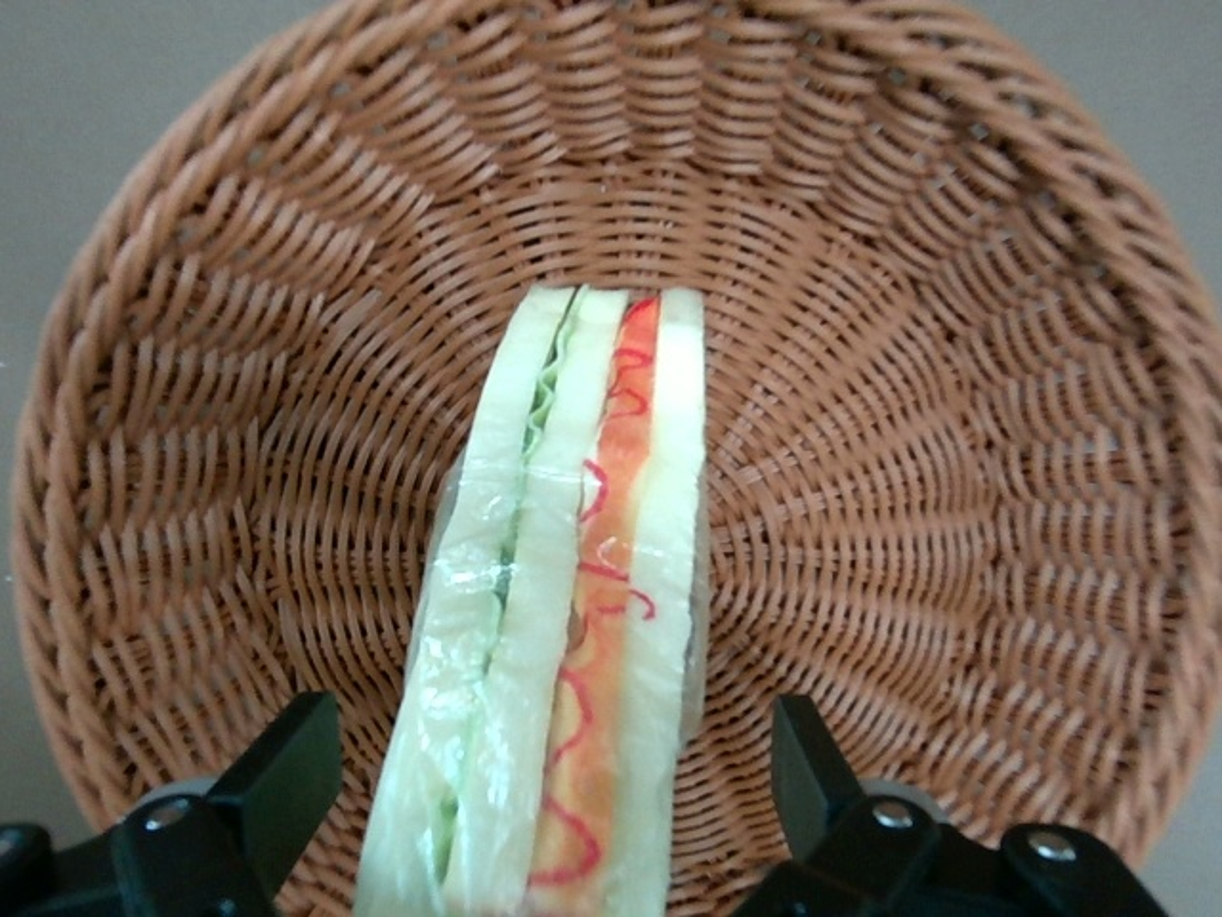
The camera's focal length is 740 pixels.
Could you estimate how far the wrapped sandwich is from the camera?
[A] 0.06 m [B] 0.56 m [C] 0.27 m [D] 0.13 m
D
